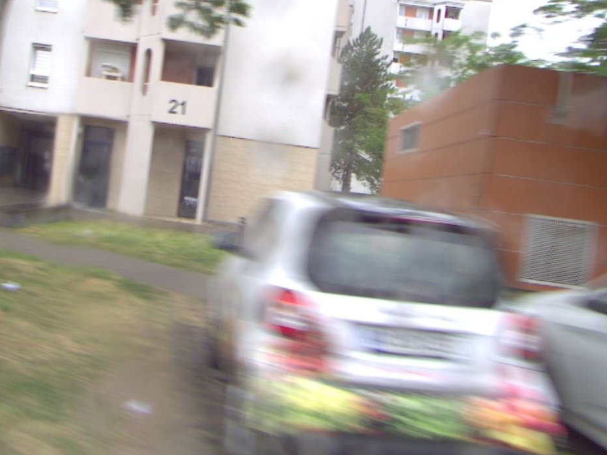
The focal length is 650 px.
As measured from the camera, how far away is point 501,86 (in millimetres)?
10527

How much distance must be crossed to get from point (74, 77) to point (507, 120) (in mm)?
16658

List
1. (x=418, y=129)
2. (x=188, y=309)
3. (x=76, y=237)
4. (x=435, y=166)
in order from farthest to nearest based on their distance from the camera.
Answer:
(x=418, y=129), (x=435, y=166), (x=76, y=237), (x=188, y=309)

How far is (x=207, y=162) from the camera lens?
21162mm

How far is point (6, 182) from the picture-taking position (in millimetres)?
24192

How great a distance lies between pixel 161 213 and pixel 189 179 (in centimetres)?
155

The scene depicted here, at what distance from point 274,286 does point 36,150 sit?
27.2m

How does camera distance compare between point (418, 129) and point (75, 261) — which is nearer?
point (75, 261)

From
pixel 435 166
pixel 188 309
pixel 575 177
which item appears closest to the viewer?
pixel 188 309

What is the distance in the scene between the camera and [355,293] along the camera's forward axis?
3.35 meters

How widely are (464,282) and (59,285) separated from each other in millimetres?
4768

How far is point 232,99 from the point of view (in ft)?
75.2

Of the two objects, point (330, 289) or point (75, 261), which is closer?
point (330, 289)

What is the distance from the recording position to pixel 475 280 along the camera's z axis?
11.8 feet

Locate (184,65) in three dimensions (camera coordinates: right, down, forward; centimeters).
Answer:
(-431, -558, 2270)

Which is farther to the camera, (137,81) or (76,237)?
(137,81)

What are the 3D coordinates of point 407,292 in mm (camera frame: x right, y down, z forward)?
(518, 320, 3410)

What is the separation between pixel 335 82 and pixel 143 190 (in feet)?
35.1

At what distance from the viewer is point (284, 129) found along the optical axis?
23.2 m

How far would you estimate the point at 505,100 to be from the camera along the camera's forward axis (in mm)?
10545

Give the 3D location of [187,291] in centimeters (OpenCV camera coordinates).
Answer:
(-153, 80, 837)

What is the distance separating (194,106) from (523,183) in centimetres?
1281

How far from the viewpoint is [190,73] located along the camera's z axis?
74.6ft
